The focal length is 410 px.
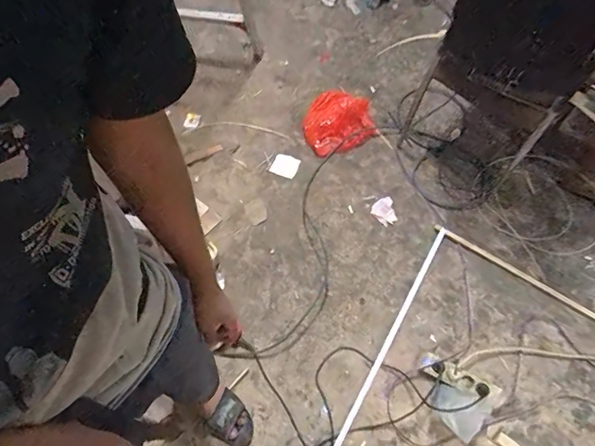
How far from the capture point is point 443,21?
6.094ft

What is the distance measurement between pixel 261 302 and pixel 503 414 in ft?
2.404

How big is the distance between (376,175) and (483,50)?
1.662 ft

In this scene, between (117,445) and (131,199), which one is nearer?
(117,445)

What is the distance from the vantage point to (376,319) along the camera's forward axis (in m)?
1.295

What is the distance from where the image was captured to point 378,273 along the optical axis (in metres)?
1.378

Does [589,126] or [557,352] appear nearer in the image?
[557,352]

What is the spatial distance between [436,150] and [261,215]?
71.1cm

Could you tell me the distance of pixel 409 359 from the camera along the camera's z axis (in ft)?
4.082

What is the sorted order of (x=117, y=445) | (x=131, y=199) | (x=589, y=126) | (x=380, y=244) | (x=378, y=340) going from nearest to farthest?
(x=117, y=445), (x=131, y=199), (x=378, y=340), (x=380, y=244), (x=589, y=126)

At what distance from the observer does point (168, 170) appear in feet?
1.470

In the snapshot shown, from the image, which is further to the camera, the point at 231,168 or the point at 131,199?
the point at 231,168

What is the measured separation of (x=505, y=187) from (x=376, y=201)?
1.582ft

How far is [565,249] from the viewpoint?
1.452 m

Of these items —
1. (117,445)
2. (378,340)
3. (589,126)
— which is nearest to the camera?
(117,445)

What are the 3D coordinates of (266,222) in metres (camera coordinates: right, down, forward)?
(-0.113, 0.000, 1.454)

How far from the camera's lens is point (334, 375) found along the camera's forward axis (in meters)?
1.224

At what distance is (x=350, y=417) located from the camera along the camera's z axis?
1165mm

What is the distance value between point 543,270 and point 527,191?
0.303 metres

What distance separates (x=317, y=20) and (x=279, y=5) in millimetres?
235

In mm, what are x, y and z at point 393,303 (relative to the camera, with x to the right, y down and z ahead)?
(298, 255, 1324)

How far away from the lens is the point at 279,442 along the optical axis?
3.726 feet

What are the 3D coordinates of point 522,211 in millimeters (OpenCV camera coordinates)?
(786, -39, 1527)
